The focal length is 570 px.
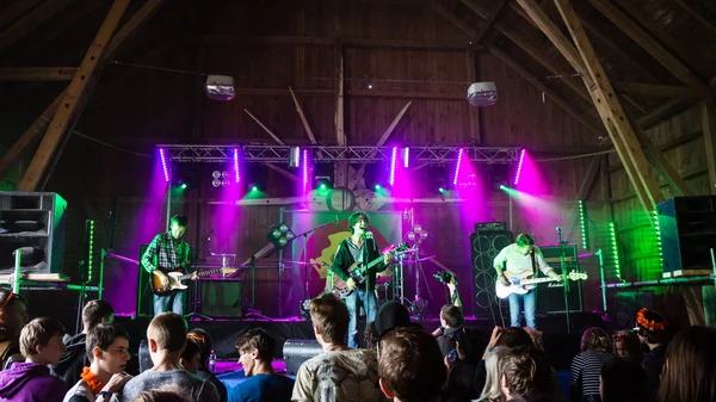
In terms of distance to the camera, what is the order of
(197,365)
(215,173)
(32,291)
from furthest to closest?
1. (215,173)
2. (32,291)
3. (197,365)

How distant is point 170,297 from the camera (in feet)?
22.6

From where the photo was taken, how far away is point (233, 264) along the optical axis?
11.7 meters

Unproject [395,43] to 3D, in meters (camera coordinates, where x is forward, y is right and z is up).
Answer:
(13.01, 0.86, 3.60)

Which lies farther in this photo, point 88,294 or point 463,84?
point 463,84

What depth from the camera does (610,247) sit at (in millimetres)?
12305

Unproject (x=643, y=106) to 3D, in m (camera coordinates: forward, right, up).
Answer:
(11.70, 5.88, 1.94)

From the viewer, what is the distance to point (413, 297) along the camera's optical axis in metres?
11.6

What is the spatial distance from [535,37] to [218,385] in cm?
1075

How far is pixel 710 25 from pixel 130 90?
1097 cm

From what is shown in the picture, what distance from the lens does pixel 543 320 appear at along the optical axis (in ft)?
27.3

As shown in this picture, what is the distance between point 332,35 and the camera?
12969 millimetres

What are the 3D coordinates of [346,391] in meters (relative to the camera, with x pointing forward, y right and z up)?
(2.58, -0.05, -0.87)

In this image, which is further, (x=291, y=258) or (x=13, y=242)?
(x=291, y=258)

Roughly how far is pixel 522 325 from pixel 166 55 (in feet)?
30.5

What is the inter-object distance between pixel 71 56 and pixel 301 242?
222 inches

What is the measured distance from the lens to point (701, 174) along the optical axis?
10.2 meters

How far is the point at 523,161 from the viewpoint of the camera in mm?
12039

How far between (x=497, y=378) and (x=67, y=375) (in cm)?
273

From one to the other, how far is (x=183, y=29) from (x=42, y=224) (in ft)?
21.5

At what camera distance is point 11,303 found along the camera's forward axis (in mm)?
3801

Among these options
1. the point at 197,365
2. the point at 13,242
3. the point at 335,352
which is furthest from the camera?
the point at 13,242

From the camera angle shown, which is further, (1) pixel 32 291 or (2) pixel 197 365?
(1) pixel 32 291
